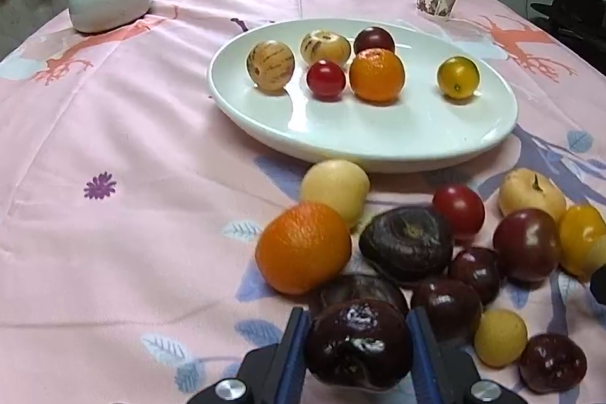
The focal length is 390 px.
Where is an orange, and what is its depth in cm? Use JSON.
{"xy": [305, 246], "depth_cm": 16.3}
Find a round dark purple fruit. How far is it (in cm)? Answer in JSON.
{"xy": [357, 343], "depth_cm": 10.8}
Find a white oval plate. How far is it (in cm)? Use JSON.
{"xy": [424, 132], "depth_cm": 29.1}
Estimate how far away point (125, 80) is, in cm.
32.1
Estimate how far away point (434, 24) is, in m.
0.512
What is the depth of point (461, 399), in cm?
7.7
